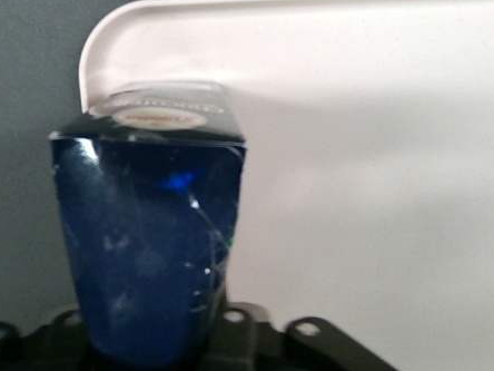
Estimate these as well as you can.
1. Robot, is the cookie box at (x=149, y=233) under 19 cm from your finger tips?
yes
